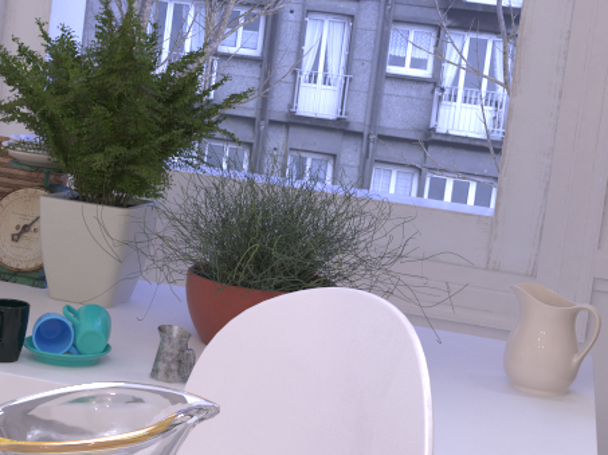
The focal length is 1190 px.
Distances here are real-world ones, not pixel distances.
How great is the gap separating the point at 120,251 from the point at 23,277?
252 mm

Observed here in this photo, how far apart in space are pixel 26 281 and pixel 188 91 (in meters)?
0.44

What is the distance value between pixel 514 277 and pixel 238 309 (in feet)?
2.73

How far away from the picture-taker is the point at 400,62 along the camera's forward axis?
18.9 feet

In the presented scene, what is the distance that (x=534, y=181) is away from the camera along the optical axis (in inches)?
95.0

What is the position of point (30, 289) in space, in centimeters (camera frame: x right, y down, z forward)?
(-47, 11, 209)

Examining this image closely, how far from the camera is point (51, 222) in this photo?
6.51ft

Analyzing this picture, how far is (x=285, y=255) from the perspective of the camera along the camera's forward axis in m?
1.76

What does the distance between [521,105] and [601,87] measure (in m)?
0.17

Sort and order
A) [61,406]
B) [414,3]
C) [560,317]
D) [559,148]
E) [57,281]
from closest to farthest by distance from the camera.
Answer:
1. [61,406]
2. [560,317]
3. [57,281]
4. [559,148]
5. [414,3]

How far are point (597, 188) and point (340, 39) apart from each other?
359 centimetres

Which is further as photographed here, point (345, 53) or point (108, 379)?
point (345, 53)

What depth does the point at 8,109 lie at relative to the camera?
199cm

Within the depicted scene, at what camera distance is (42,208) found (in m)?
1.99

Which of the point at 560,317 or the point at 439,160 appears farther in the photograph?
the point at 439,160

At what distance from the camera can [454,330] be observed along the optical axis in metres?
2.45

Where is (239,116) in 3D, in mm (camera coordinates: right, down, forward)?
(-323, -561, 5969)

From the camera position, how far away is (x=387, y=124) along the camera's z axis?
228 inches

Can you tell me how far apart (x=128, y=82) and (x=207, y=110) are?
297mm

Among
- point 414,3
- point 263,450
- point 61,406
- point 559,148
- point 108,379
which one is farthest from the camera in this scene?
point 414,3

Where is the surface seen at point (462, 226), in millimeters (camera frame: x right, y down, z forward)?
(328, -3, 2457)

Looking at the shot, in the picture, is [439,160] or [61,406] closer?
[61,406]

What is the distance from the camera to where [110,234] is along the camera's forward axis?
6.45 feet
